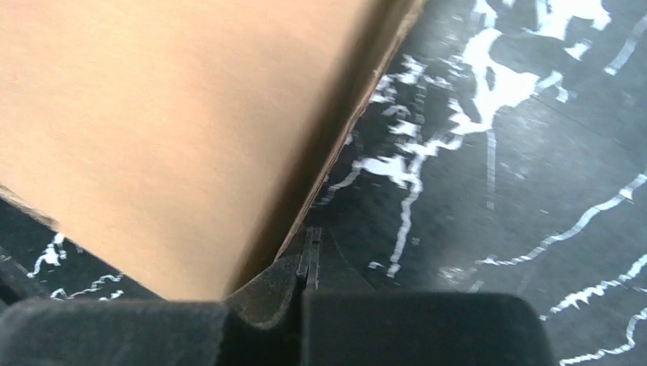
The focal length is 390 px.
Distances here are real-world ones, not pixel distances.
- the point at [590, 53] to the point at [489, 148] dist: 4.5 centimeters
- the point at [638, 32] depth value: 12.6 centimeters
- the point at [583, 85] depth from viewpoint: 13.3 centimeters
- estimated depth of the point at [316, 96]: 9.7 centimeters
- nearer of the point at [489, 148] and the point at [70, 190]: The point at [70, 190]
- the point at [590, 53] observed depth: 13.0 centimeters
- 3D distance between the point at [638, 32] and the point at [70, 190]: 18.7 centimeters
